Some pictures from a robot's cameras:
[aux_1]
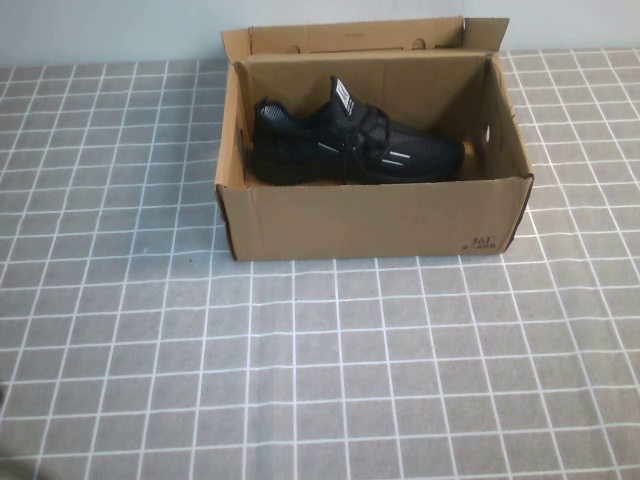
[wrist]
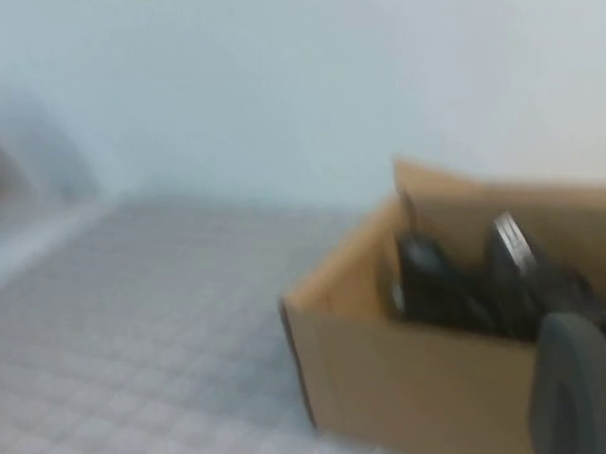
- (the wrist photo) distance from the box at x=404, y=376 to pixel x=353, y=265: 5.8 inches
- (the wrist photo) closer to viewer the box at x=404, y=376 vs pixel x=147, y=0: The box at x=404, y=376
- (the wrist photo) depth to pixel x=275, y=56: 40.4 inches
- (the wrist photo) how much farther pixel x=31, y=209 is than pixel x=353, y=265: 26.4 inches
